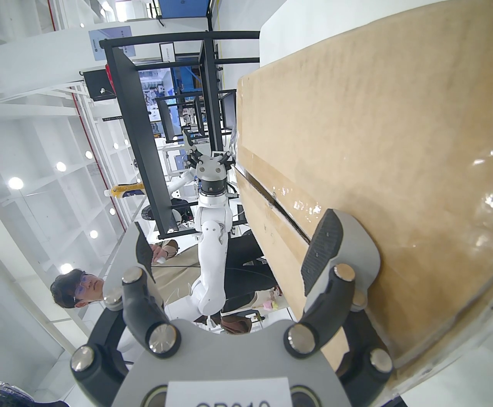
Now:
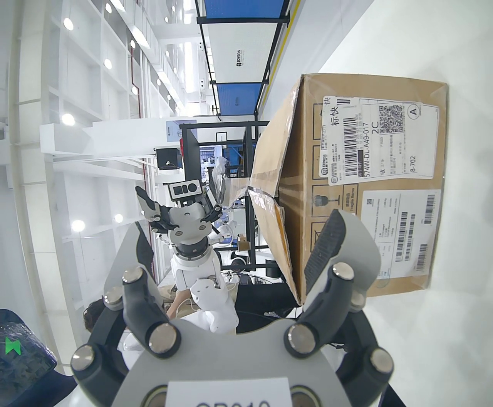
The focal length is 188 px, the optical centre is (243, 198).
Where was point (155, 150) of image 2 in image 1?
[82, 74]
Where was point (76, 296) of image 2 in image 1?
[41, 258]
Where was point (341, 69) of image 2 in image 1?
out of view
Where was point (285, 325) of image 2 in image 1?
on the gripper
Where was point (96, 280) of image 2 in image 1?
[58, 235]
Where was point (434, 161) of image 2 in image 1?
out of view
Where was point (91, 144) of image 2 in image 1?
out of view
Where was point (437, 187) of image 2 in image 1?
out of view
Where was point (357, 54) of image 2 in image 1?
out of view
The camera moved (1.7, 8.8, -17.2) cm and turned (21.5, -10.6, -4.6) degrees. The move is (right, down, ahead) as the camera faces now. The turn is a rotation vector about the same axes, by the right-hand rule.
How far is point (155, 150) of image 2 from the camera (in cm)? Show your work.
In image 1: (82, 74)
Lens distortion: too large to triangulate
Depth ≈ 385.3 cm
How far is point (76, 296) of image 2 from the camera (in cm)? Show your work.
In image 1: (41, 258)
Lens distortion: too large to triangulate
Depth ≈ 357.5 cm
